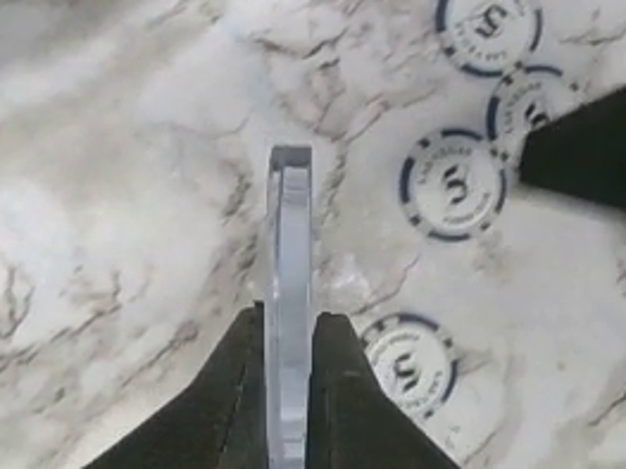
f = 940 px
How much distance lies between point x=189, y=422 and point x=424, y=391, point to point? Answer in mm.
246
How much distance lies between point x=220, y=65 and point x=541, y=82, point to point? Answer in mm.
117
How much distance lies between point x=353, y=153 and point x=393, y=329, point to point? Answer in mm.
64
How far back from the lens is point x=220, y=65? Answer in mm.
305
Give me the depth of point x=393, y=329. Answer in mm.
330
What's the z-distance of point x=565, y=308 from the camera? Answer in mm.
348
Is point x=424, y=391 set back farther from the camera than point x=189, y=422?
Yes
